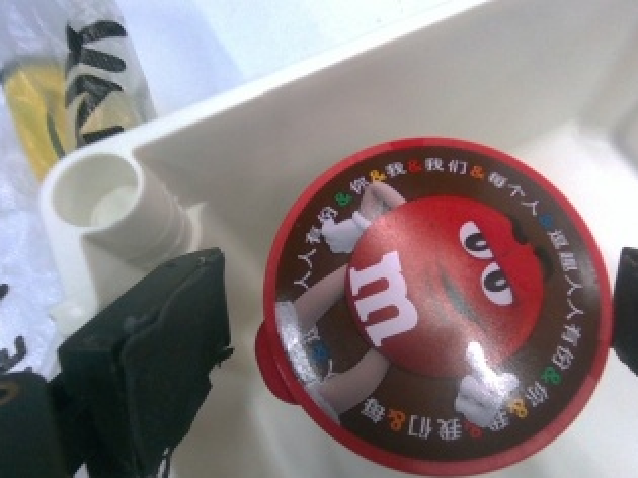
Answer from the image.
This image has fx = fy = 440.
Planning a pinch grasp on the foil cartoon lid at (x=438, y=304): how wide is it? Give it in cm. Use a full sentence.
Answer:
The breadth of the foil cartoon lid at (x=438, y=304) is about 6.3 centimetres.
